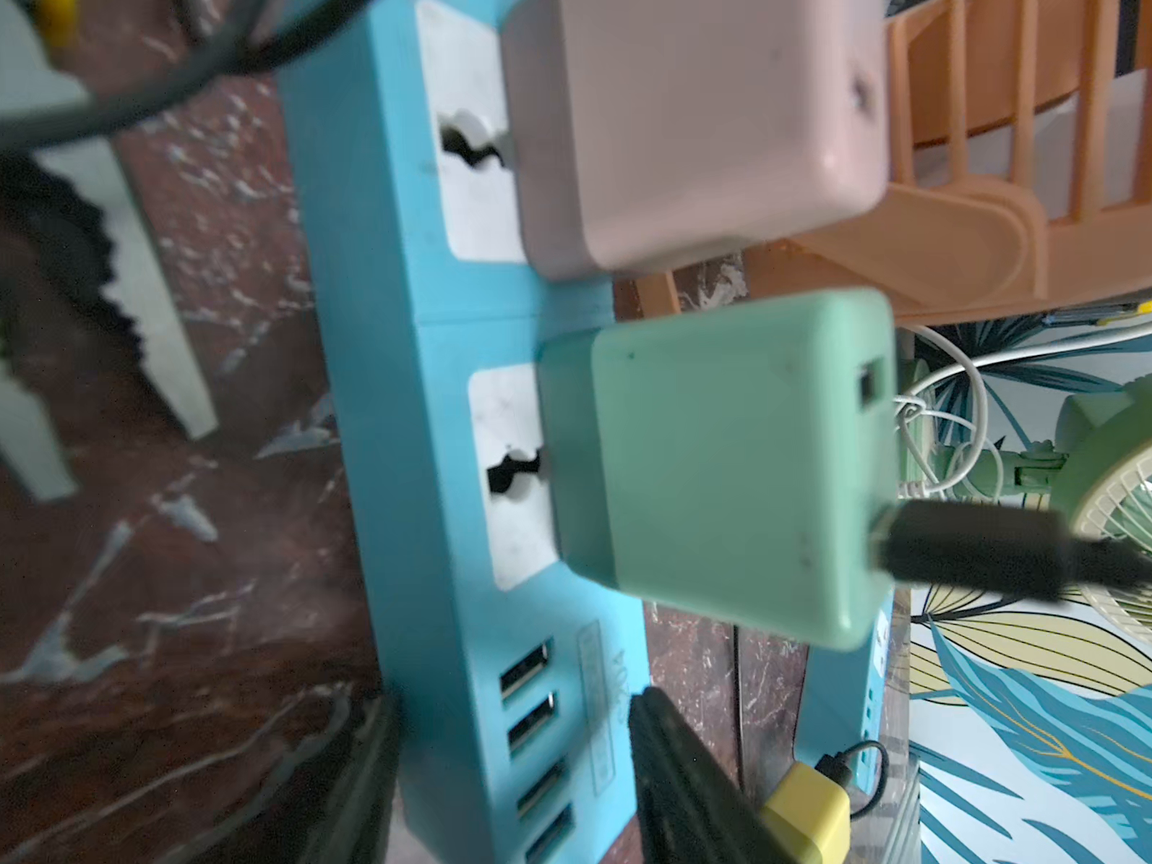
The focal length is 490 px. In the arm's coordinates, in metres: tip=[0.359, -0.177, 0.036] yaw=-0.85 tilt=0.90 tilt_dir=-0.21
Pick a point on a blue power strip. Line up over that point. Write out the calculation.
Blue power strip: pixel (516, 670)
Going straight down, the gripper lands at: (511, 707)
Offset right in the image ≈ -0.007 m
Offset up in the image ≈ 0.012 m
Image right, in the arm's axes = (cos(yaw), sin(yaw)) = (cos(-0.85), sin(-0.85)) = (0.660, -0.751)
Image up, in the arm's axes = (-sin(yaw), cos(yaw)) = (0.751, 0.660)
Move = offset right × image right + offset up × image up = -0.007 × (0.660, -0.751) + 0.012 × (0.751, 0.660) = (0.004, 0.013) m
New position = tip + move = (0.359, -0.177) + (0.004, 0.013) = (0.363, -0.164) m
Length of the move = √(0.004² + 0.013²) = 0.014 m
Already lined up (within 0.02 m)? 0.014 < 0.02, so yes
